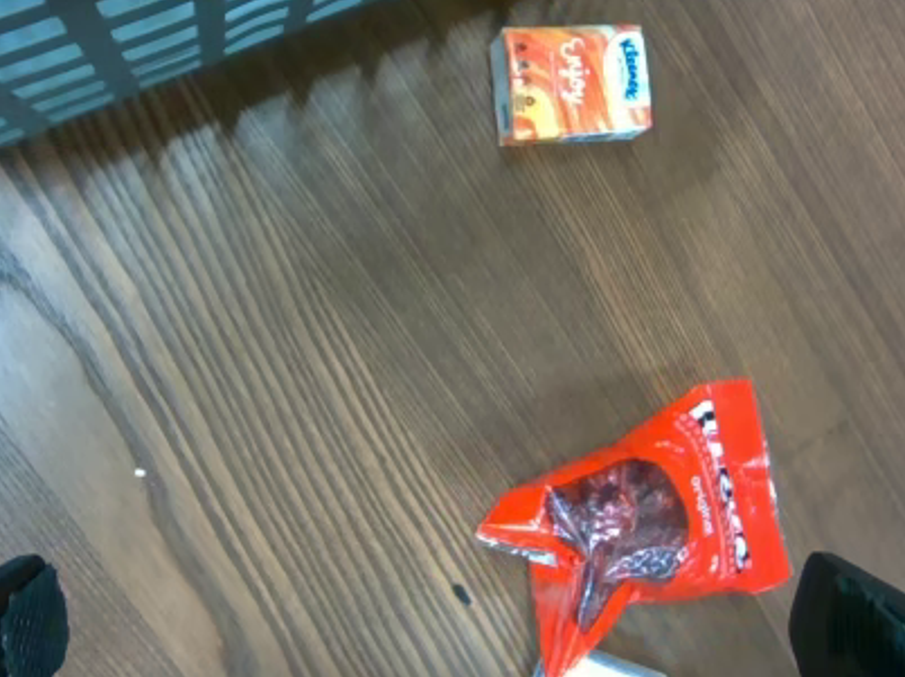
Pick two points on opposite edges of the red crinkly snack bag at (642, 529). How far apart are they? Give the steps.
True span ≈ 13.6 cm
Edges: (533, 580), (768, 472)
Apparent span = √((768 - 533)² + (580 - 472)²) = 259 px
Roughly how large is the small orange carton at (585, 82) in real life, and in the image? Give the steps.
True span ≈ 7.6 cm
Edges: (497, 87), (648, 79)
Apparent span = √((648 - 497)² + (87 - 79)²) = 151 px
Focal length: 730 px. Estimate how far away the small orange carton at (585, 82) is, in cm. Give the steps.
Distance = focal length × true span / apparent span = 730 × 7.6 / 151 = 36.7 cm
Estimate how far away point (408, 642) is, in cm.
36.3
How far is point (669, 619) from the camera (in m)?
0.394
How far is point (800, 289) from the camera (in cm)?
41.0
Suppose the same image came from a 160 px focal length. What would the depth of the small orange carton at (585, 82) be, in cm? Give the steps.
Distance = focal length × true span / apparent span = 160 × 7.6 / 151 = 8.1 cm
